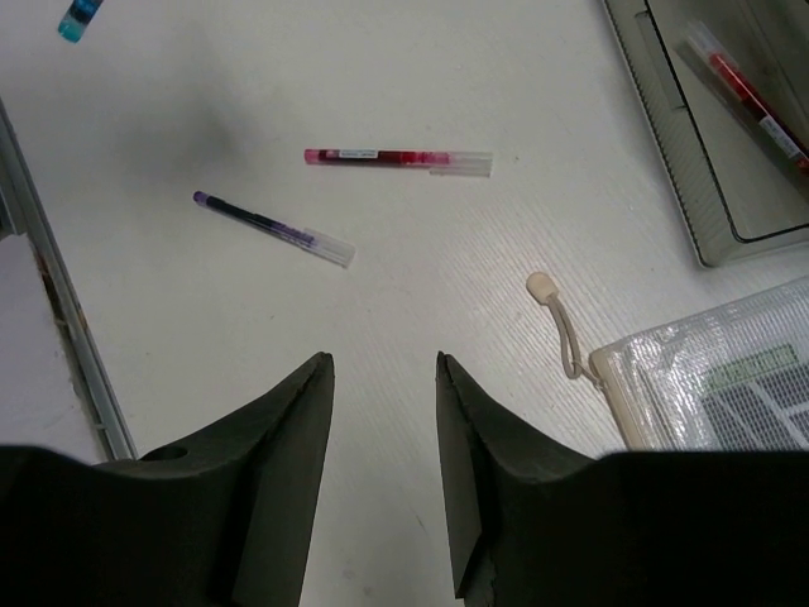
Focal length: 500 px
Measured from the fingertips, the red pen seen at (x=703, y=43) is 0.351 m away.
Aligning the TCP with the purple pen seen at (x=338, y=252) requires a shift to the left.
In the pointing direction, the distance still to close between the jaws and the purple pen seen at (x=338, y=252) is 0.177 m.
